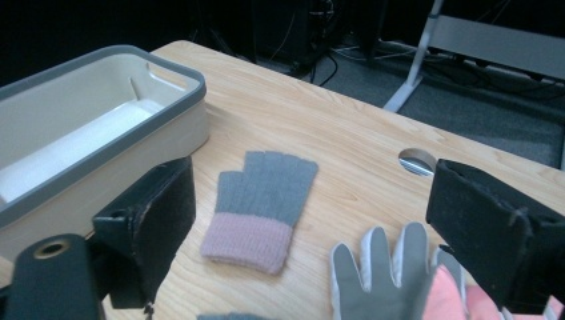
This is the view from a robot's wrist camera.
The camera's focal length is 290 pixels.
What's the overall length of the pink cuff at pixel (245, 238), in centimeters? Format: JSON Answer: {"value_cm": 7.9}
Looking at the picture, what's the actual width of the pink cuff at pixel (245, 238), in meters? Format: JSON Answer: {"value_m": 0.052}
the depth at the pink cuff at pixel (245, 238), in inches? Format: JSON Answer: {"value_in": 11.0}
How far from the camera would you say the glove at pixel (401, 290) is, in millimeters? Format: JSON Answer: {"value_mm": 234}
